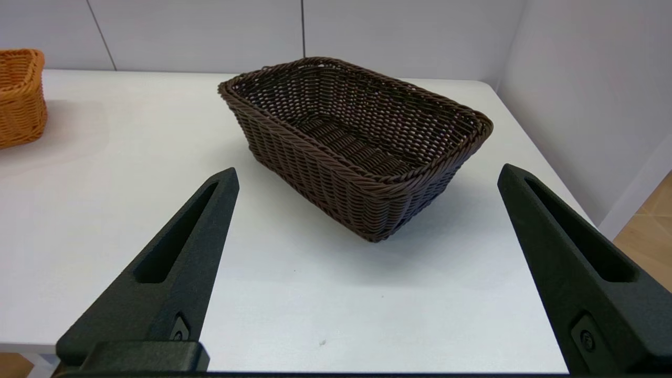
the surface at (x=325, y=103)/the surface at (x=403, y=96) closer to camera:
the surface at (x=403, y=96)
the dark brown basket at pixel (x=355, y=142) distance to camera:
18.9 in
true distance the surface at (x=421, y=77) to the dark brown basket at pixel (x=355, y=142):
11.8 in
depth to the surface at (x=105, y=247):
13.3 in
